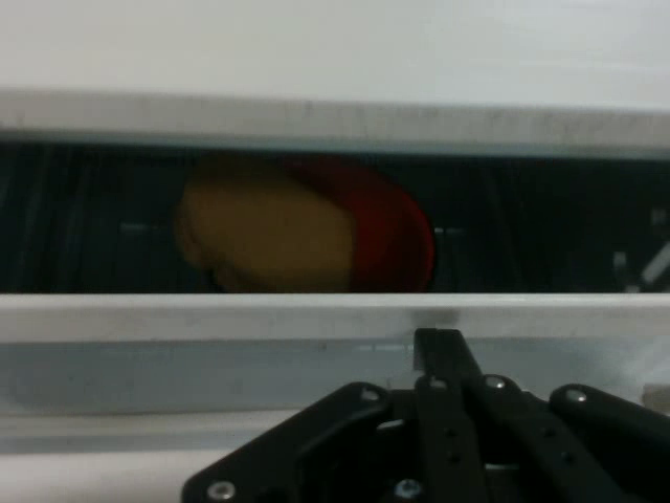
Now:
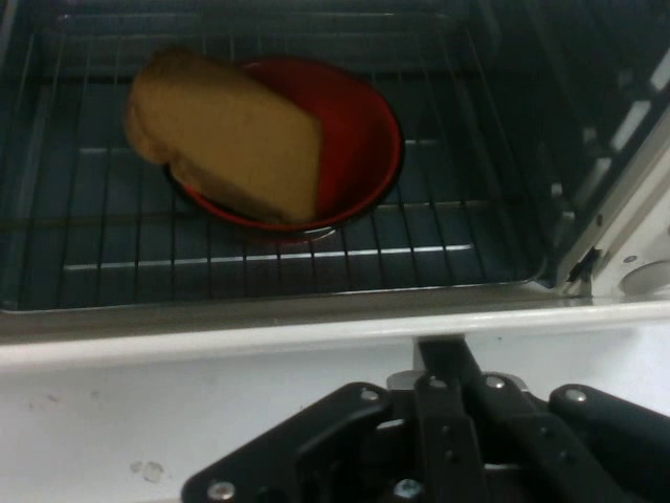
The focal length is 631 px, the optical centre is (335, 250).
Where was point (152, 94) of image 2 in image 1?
[201, 201]
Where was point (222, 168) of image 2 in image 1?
[263, 270]
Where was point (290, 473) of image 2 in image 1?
on the gripper
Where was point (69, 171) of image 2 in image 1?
[109, 248]
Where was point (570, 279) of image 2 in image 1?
hidden
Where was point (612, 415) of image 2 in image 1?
on the gripper
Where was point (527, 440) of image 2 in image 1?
on the gripper
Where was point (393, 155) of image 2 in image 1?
[426, 261]
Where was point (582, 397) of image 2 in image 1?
on the gripper
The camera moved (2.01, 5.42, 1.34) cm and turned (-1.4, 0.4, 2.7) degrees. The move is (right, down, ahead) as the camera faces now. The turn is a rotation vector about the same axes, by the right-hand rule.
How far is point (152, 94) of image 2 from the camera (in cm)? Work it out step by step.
Same point in image 1: (201, 201)
Lens distortion: small
With the camera's turn undone = (201, 201) rotated by (1.4, -0.4, -2.7) degrees = (194, 192)
Shift in y = 192 - 94 = 98 px
Pixels from centre = 192 - 250 = -58 px
Depth = (focal length × move down - pixels from centre × move ahead) / shift = (631 × 5.42 - (-58) × 1.34) / 98 = (3420.02 - (-77.72)) / 98 = 3497.74 / 98 = 35.7 cm
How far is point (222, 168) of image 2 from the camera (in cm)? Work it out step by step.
Same point in image 1: (263, 270)
Lens distortion: small
With the camera's turn undone = (263, 270) rotated by (1.4, -0.4, -2.7) degrees = (259, 258)
Shift in y = 258 - 168 = 90 px
Pixels from centre = 258 - 250 = 8 px
Depth = (focal length × move down - pixels from centre × move ahead) / shift = (631 × 5.42 - 8 × 1.34) / 90 = (3420.02 - 10.72) / 90 = 3409.3 / 90 = 37.9 cm
